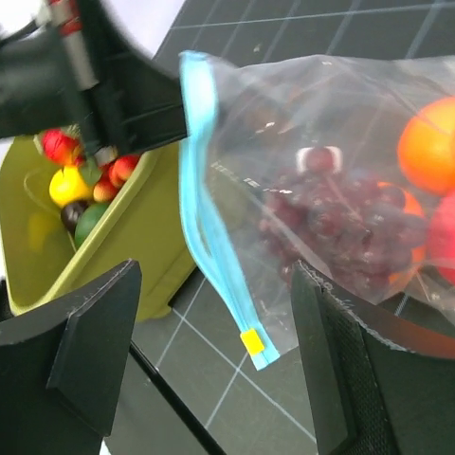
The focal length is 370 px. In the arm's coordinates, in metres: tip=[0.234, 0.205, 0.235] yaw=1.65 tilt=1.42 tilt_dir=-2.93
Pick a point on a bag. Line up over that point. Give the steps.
Bag: at (405, 218)
Spot straight below the gripper: (389, 350)
Offset right in the picture ≈ 0.051 m
Offset up in the picture ≈ 0.069 m
Picture right, in the arm's axes = (cos(yaw), sin(yaw)) = (cos(1.65), sin(1.65)) = (-0.079, 0.997)
Picture up, in the arm's axes = (-sin(yaw), cos(yaw)) = (-0.997, -0.079)
Move = offset right × picture right + offset up × picture up = 0.051 × (-0.079, 0.997) + 0.069 × (-0.997, -0.079) = (-0.073, 0.045) m
New position = tip + move = (0.234, 0.205) + (-0.073, 0.045) = (0.161, 0.250) m
Length of the move = √((-0.073)² + 0.045²) = 0.086 m
Lined up already (within 0.02 m)? 0.086 ≥ 0.02, so no
